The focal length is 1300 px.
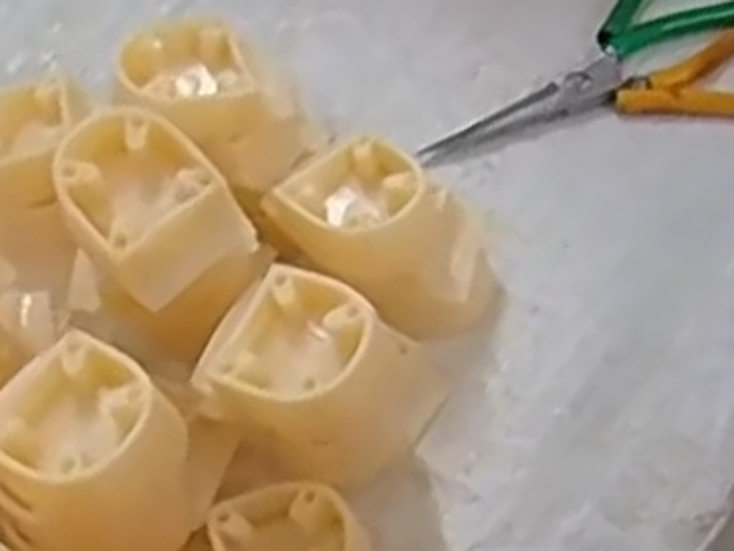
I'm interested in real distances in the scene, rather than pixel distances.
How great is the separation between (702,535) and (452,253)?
136 millimetres

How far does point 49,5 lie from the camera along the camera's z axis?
649 mm

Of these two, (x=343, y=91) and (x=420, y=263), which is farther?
(x=343, y=91)

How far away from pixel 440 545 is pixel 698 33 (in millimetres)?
269

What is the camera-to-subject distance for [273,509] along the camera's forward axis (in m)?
0.436

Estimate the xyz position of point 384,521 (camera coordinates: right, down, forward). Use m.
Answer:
(0.006, 0.085, 0.445)

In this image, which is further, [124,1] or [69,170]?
[124,1]

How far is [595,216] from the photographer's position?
52.0 centimetres

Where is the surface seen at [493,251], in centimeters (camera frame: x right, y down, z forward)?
(5.0, -1.0, 51.6)

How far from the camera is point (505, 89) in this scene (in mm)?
576

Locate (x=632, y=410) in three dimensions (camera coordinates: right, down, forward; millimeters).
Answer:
(95, 48, 457)

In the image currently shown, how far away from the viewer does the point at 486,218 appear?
0.524 meters

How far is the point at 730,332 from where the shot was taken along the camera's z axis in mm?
473

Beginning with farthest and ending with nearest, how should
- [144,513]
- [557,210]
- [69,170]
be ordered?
[557,210], [69,170], [144,513]

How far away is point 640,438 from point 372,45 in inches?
9.96

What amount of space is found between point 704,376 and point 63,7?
0.365 m

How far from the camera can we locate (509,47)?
1.957 feet

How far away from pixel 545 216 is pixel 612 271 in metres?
0.040

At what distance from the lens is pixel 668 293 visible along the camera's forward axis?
0.485m

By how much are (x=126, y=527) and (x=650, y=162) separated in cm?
27.0

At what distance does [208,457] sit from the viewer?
47.4 cm

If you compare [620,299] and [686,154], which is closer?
[620,299]

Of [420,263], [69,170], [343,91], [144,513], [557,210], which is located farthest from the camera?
[343,91]
